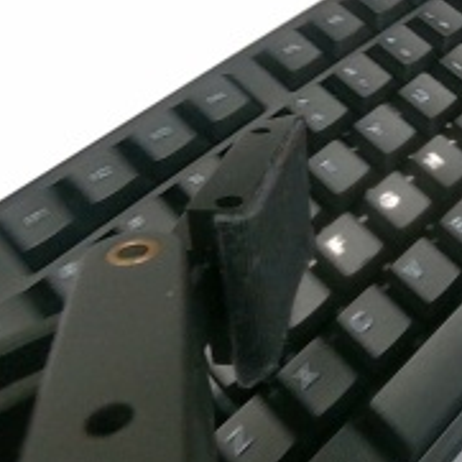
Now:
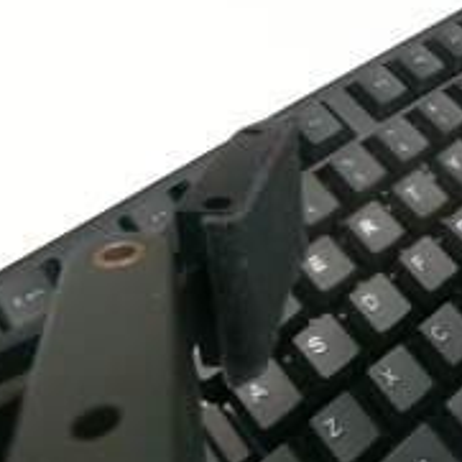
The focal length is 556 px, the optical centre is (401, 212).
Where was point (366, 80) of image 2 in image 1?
[275, 47]
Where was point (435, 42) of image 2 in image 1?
[353, 0]
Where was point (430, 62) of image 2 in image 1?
[348, 22]
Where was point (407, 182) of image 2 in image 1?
[322, 155]
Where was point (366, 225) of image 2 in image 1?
hidden
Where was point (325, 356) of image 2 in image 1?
hidden
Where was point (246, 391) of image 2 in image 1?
hidden
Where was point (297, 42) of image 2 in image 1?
[208, 14]
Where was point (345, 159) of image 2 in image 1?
hidden
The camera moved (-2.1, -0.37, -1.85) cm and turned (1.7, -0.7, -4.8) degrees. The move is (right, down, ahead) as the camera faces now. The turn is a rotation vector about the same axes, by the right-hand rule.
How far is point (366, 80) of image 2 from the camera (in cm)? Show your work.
Same point in image 1: (275, 47)
Lens distortion: small
Corrected for the turn = (275, 47) rotated by (-1.7, 0.7, 4.8) degrees = (297, 56)
Disparity in x = 297 - 366 = -69 px
Pixels from centre = 297 - 401 = -104 px
Depth = (focal length · move right - pixels from centre · move ahead) / disparity = (556 · (-2.1) - (-104) · (-1.85)) / (-69) = (-1167.6 - 192.4) / (-69) = -1360 / (-69) = 19.7 cm
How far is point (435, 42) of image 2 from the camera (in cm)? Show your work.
Same point in image 1: (353, 0)
Lens distortion: small
Corrected for the turn = (353, 0) rotated by (-1.7, 0.7, 4.8) degrees = (377, 16)
Disparity in x = 377 - 435 = -58 px
Pixels from centre = 377 - 401 = -24 px
Depth = (focal length · move right - pixels from centre · move ahead) / disparity = (556 · (-2.1) - (-24) · (-1.85)) / (-58) = (-1167.6 - 44.4) / (-58) = -1212 / (-58) = 20.9 cm
